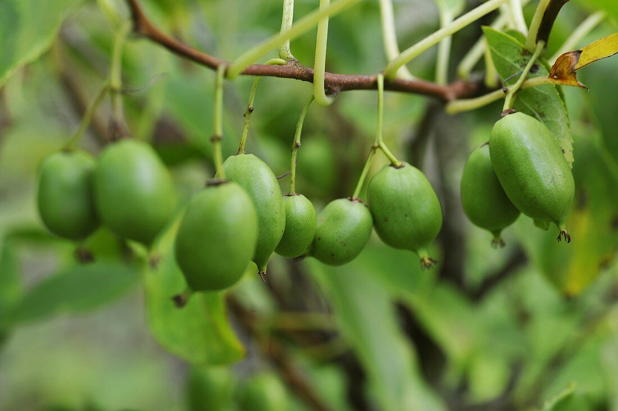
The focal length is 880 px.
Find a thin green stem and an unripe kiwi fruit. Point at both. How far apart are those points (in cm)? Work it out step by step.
Thin green stem: at (377, 140), depth ≈ 19.5 cm
Unripe kiwi fruit: at (532, 169), depth ≈ 17.7 cm
Difference across the image ≈ 3.1 cm
Depth difference = 19.5 - 17.7 = 1.8 cm
Straight-line distance = √(difference across the image² + depth difference²) = √(3.1² + 1.8²) = 3.6 cm
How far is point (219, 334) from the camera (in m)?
0.257
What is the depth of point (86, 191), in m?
0.210
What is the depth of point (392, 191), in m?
0.191
